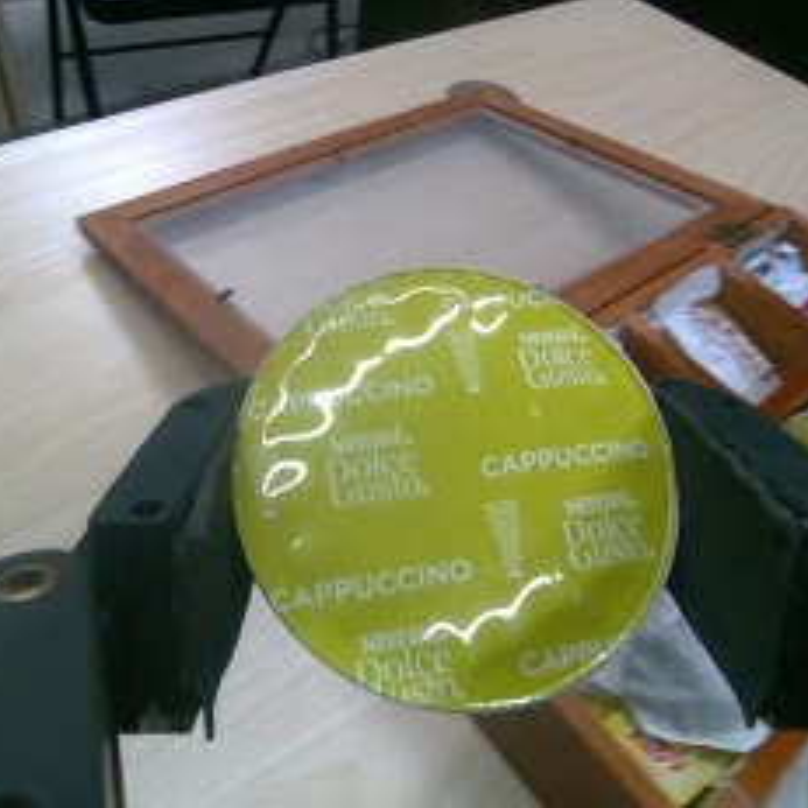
estimated depth of the green Cappuccino lid @ (456,484) = 0.084 metres
true width of the green Cappuccino lid @ (456,484) = 0.048 metres
